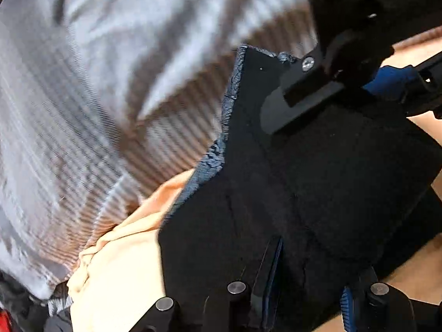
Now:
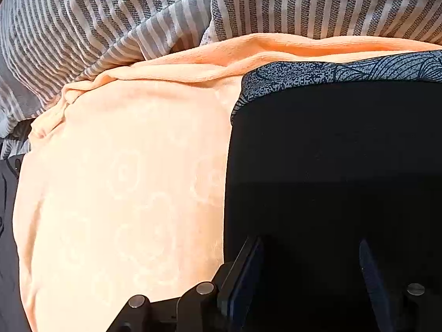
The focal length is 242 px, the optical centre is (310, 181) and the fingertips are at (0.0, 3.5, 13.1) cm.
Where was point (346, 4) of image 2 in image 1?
[194, 138]
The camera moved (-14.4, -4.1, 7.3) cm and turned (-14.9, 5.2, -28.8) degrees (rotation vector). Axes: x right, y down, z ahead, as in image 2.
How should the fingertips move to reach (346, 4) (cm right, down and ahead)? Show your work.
In image 1: (194, 138)
Lens distortion: too large to triangulate
Depth by eye ≈ 16.8 cm
Right of the camera ≈ 3.2 cm
Down from the camera ≈ -15.4 cm
From the fingertips = (right, down, depth) − fingertips = (3.2, -15.4, 16.8) − (0.0, 3.5, 13.1) = (3.2, -18.9, 3.7) cm
Would the fingertips close on that exact spot? no
